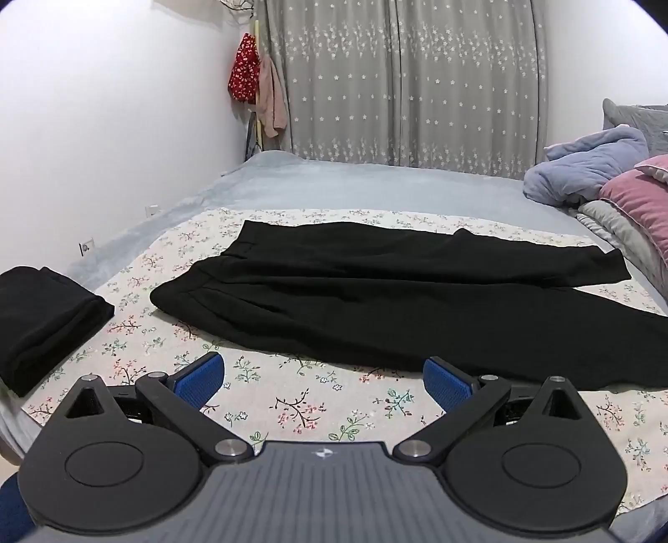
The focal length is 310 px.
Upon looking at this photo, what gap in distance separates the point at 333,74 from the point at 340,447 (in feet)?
8.47

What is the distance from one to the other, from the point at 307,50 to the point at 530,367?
2.59m

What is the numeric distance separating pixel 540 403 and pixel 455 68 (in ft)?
8.50

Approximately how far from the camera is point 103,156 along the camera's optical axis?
109.7 cm

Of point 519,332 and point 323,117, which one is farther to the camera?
point 323,117

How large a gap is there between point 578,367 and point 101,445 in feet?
1.48

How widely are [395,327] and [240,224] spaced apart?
1.629 ft

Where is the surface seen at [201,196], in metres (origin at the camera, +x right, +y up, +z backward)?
(-0.427, 0.317, -0.988)

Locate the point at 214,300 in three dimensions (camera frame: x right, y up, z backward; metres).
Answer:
(-0.160, -0.017, -0.436)

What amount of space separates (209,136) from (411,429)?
7.308 feet

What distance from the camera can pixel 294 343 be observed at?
1.189ft

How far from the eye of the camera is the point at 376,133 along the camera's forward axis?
7.202ft

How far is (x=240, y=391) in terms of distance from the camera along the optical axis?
1.024 feet

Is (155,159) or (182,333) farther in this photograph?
(155,159)

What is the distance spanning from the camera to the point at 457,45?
1677mm

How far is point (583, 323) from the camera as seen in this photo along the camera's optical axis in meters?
0.36

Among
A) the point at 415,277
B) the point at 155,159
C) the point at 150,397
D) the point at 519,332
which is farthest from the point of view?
the point at 155,159

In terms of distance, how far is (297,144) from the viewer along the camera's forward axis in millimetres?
2362

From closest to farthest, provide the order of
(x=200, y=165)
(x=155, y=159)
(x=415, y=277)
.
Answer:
(x=415, y=277)
(x=155, y=159)
(x=200, y=165)

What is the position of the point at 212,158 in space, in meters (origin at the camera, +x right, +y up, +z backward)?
(-0.794, 0.924, -1.982)

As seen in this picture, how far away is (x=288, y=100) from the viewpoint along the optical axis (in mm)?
2193

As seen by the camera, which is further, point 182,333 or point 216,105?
point 216,105

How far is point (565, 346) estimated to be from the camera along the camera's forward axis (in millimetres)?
329
